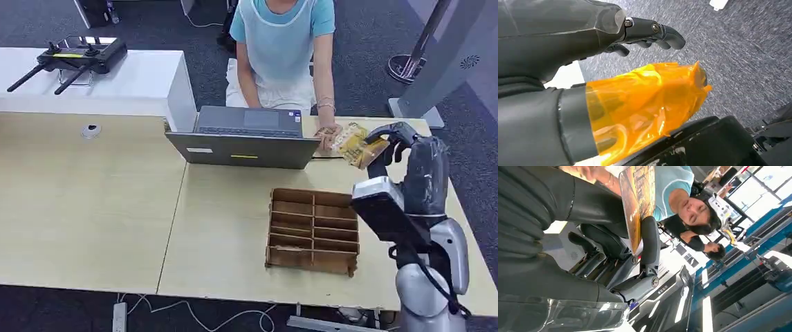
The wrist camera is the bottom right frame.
The depth of the surface at <674, 291> is 22.0 feet.
Looking at the surface at <572, 252> and the surface at <668, 272>, the camera sits closer to the surface at <572, 252>.
A straight line from the surface at <674, 291> to the surface at <572, 252> would be 19.3 feet long.
